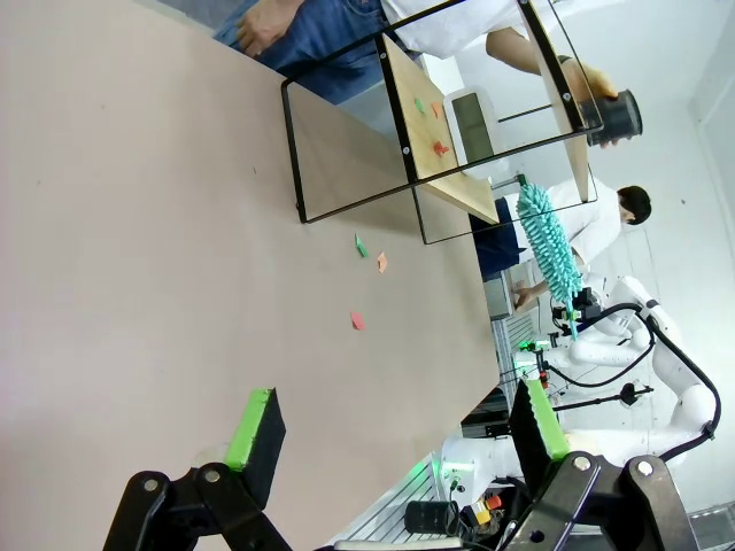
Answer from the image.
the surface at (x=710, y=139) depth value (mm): 2529
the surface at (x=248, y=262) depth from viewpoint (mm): 415
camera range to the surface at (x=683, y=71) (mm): 2142
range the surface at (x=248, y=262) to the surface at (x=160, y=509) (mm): 348
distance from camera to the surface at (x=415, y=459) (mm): 628
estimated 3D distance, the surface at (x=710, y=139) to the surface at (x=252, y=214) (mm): 3880
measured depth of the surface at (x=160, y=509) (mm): 82
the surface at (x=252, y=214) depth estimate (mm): 434
